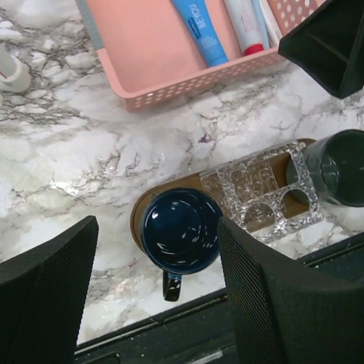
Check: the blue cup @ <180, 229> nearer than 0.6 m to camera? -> Yep
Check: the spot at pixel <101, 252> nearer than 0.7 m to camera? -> Yep
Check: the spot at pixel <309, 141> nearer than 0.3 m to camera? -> Nope
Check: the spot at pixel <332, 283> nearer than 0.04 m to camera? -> Nope
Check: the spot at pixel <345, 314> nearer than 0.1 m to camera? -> Yep
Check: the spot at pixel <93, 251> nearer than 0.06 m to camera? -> Nope
